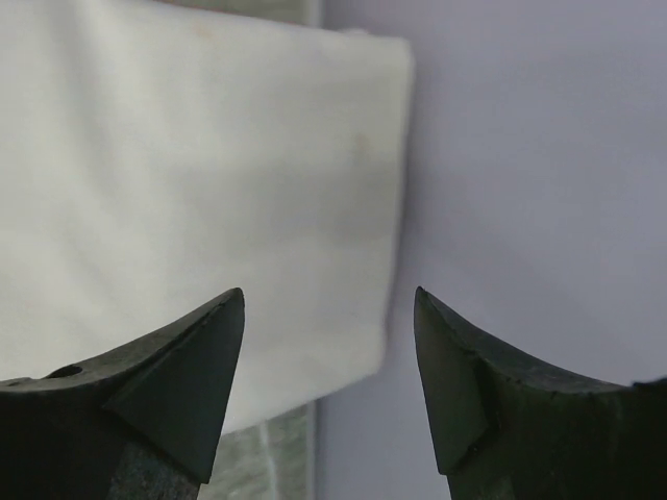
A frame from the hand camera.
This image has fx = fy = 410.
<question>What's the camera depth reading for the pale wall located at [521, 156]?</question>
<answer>approx. 18.3 centimetres</answer>
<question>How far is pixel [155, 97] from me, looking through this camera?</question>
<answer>approx. 17.9 centimetres</answer>
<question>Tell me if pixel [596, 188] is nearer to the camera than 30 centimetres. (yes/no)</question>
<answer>yes</answer>
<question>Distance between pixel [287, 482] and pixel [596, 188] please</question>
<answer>approx. 33.1 centimetres</answer>
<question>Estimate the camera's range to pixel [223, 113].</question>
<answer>approx. 19.5 centimetres</answer>
